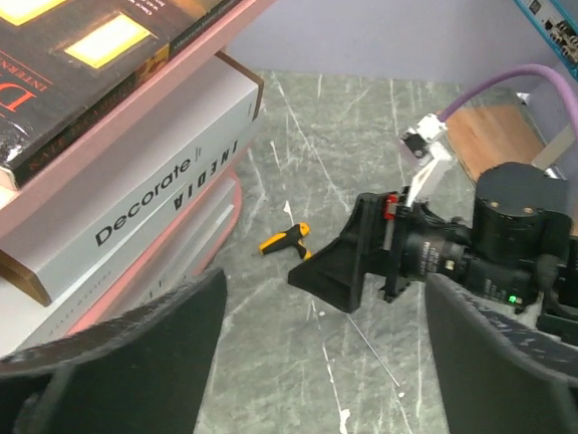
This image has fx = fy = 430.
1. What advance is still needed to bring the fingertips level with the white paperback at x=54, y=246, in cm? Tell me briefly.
5.8cm along the approach axis.
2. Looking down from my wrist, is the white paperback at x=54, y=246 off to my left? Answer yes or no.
yes
